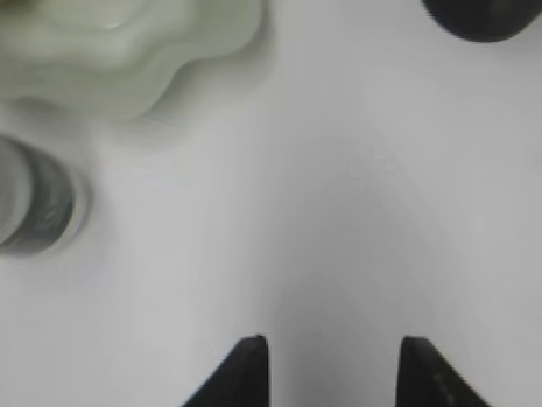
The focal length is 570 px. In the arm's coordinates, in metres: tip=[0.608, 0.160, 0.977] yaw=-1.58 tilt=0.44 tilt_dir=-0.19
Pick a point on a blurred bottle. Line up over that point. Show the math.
Blurred bottle: pixel (5, 194)
Where the gripper would land: (292, 307)
Error right in the picture ~ -0.110 m
Error up in the picture ~ 0.048 m
Picture right, in the arm's axes = (cos(yaw), sin(yaw)) = (cos(-1.58), sin(-1.58)) = (-0.009, -1.000)
Picture up, in the arm's axes = (-sin(yaw), cos(yaw)) = (1.000, -0.009)
Move = error right * picture right + error up * picture up = -0.110 * (-0.009, -1.000) + 0.048 * (1.000, -0.009) = (0.049, 0.110) m
New position = tip + move = (0.608, 0.160) + (0.049, 0.110) = (0.657, 0.270) m
Distance to move = sqrt(0.049**2 + 0.110**2) = 0.120 m
Lined up before moving (within 0.02 m)? 0.120 >= 0.02, so no
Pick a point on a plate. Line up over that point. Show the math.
Plate: pixel (122, 36)
Where the gripper would land: (292, 307)
Error right in the picture ~ -0.094 m
Error up in the picture ~ 0.145 m
Picture right, in the arm's axes = (cos(yaw), sin(yaw)) = (cos(-1.58), sin(-1.58)) = (-0.009, -1.000)
Picture up, in the arm's axes = (-sin(yaw), cos(yaw)) = (1.000, -0.009)
Move = error right * picture right + error up * picture up = -0.094 * (-0.009, -1.000) + 0.145 * (1.000, -0.009) = (0.146, 0.093) m
New position = tip + move = (0.608, 0.160) + (0.146, 0.093) = (0.754, 0.253) m
Distance to move = sqrt(0.146**2 + 0.093**2) = 0.173 m
Lined up before moving (within 0.02 m)? 0.173 >= 0.02, so no
